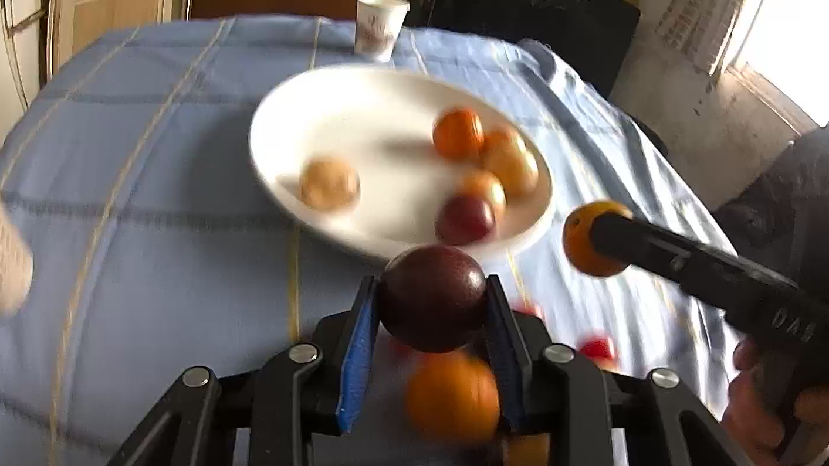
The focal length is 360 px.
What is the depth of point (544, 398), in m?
0.069
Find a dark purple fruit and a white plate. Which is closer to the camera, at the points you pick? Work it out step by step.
Dark purple fruit: pixel (433, 296), depth ≈ 10.9 cm
White plate: pixel (294, 116), depth ≈ 30.0 cm
Depths: 10.9 < 30.0
Answer: dark purple fruit
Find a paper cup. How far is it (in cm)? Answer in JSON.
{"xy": [379, 26], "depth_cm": 43.7}
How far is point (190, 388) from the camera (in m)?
0.060
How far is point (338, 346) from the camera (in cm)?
8.4
